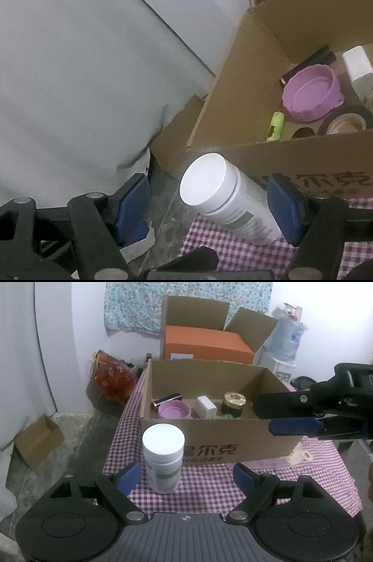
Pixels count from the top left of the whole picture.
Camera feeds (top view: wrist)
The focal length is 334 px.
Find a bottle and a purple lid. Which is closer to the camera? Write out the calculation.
Bottle: pixel (225, 203), depth ≈ 26.1 cm
Purple lid: pixel (312, 94), depth ≈ 38.2 cm
Comparison: 26.1 < 38.2
Closer: bottle
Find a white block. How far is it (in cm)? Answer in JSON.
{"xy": [359, 65], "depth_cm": 31.3}
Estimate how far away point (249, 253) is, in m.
0.312
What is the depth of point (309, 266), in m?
0.060
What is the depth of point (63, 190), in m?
1.026
